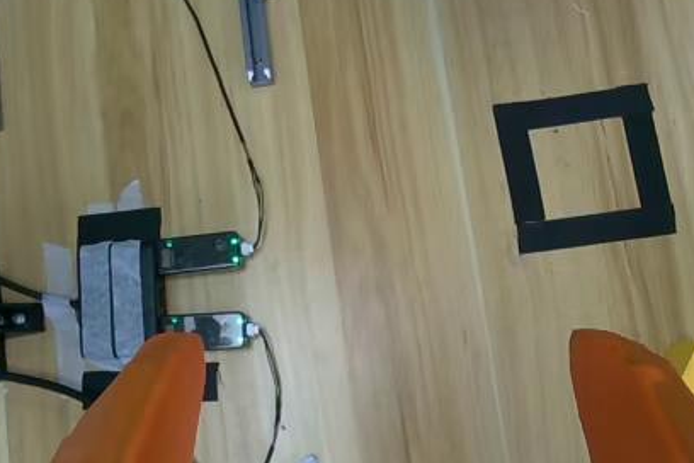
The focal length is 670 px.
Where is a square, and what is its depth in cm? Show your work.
Position in the image: (628, 102)
Opposite edges: (507, 180), (660, 158)
Size in the image = √((660 − 507)² + (180 − 158)²) = 155 px
Real size ≈ 10.1 cm
Depth = focal length × real size ÷ size in the image = 670 × 10.1 ÷ 155 = 43.7 cm
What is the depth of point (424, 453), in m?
0.418
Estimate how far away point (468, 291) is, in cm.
42.9
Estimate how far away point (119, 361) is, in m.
0.417
